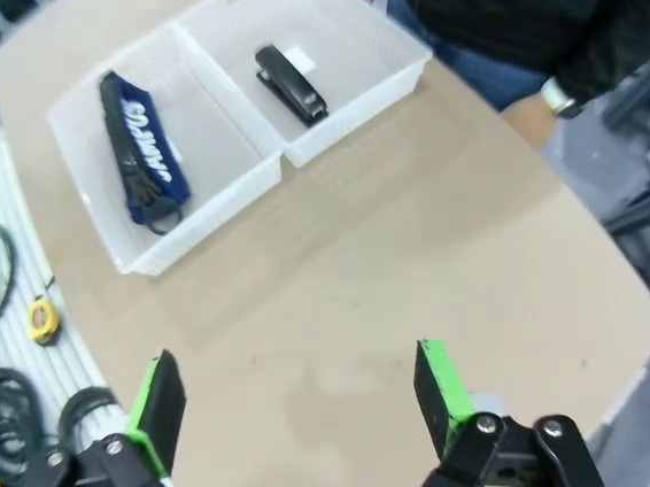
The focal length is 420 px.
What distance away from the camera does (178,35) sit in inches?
19.50

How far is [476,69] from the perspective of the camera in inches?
23.66

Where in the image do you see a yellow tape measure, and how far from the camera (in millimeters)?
(40,318), 573 millimeters

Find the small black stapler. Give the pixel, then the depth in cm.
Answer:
(289,84), 47.8 cm

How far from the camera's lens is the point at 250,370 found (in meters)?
0.43

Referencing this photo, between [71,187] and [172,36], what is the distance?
0.835ft

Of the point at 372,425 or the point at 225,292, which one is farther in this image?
the point at 225,292

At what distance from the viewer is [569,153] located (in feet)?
4.77

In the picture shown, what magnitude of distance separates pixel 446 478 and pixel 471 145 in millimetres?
474

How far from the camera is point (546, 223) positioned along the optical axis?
45.8 cm

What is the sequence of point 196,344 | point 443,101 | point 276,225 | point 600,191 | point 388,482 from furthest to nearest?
point 600,191 → point 443,101 → point 276,225 → point 196,344 → point 388,482

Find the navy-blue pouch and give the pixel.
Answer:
[142,149]

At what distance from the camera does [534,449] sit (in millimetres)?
89

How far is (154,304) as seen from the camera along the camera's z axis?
45.9cm

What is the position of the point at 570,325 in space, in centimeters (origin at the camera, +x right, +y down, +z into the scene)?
(28.5, 9.4, 42.1)

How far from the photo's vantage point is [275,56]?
19.12 inches

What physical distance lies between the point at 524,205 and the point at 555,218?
4.5cm

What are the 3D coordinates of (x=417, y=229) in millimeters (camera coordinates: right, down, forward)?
(104, -17, 465)

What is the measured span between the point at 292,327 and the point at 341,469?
0.531 ft

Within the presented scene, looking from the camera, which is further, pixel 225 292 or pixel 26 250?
pixel 26 250
